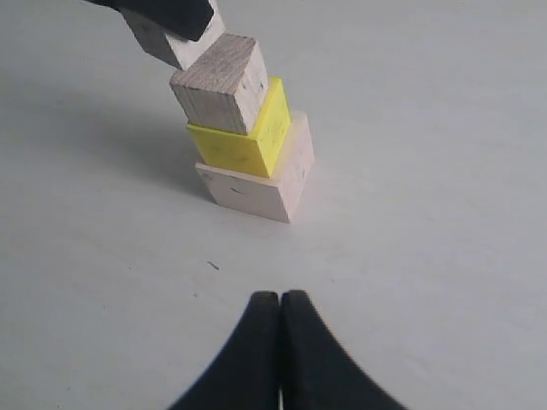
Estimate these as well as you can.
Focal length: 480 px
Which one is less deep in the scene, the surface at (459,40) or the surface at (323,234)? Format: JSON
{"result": "surface at (323,234)"}
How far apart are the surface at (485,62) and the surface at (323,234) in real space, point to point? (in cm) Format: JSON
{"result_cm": 25.9}
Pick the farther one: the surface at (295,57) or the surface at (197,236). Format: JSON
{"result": "surface at (295,57)"}
